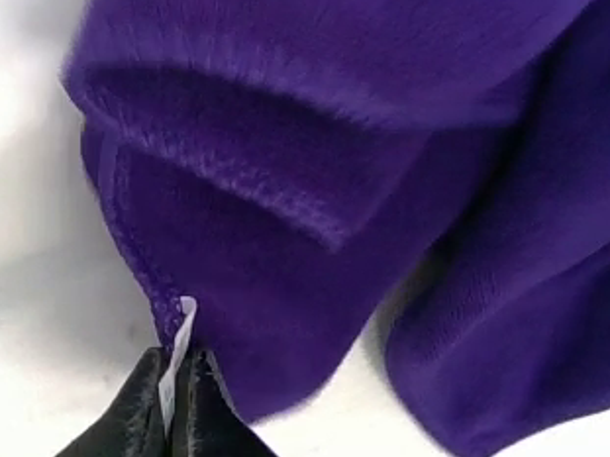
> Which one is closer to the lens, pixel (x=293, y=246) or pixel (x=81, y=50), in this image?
pixel (x=81, y=50)
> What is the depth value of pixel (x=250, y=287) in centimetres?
17.7
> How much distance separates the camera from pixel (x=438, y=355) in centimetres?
21.6
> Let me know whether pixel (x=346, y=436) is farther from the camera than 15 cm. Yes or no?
yes
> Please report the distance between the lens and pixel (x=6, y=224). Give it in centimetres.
17.1
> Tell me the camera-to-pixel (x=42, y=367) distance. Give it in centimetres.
18.8
